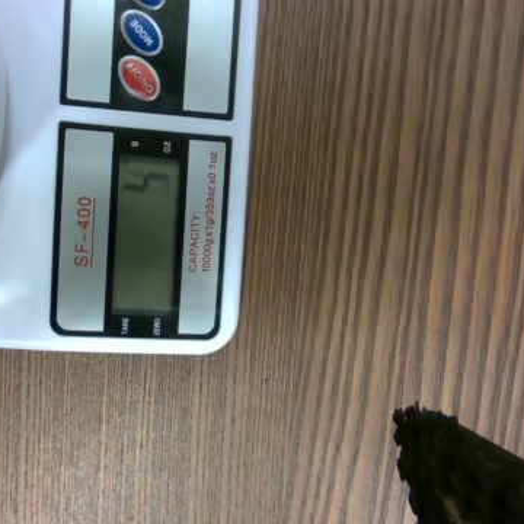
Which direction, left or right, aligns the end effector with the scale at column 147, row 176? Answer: left
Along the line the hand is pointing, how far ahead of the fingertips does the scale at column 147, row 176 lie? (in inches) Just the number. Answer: 3.1
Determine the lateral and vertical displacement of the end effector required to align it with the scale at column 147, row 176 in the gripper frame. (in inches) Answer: 0.5 to the left, 1.2 up
